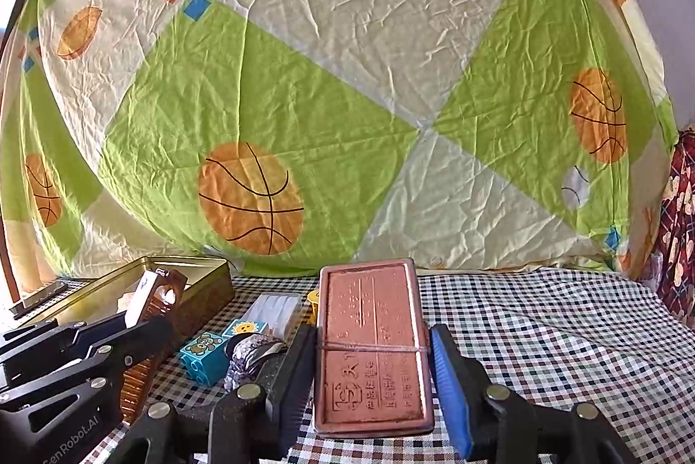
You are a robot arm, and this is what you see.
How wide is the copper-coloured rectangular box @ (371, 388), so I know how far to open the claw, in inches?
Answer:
1.6 in
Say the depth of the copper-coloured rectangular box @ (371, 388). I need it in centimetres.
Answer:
10.0 cm
